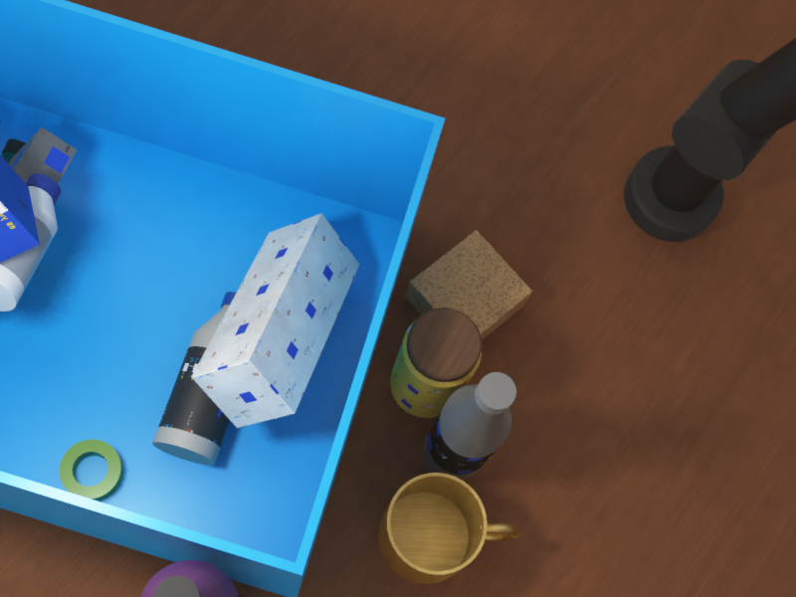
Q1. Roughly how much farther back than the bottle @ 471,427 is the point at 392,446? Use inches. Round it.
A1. 6

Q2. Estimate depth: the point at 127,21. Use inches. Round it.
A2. 38

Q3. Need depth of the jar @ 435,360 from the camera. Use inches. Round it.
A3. 38

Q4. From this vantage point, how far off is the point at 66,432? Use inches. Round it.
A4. 42

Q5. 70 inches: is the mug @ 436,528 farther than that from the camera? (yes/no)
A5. No

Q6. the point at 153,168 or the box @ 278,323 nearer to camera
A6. box @ 278,323

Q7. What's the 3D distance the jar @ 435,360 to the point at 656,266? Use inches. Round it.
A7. 13

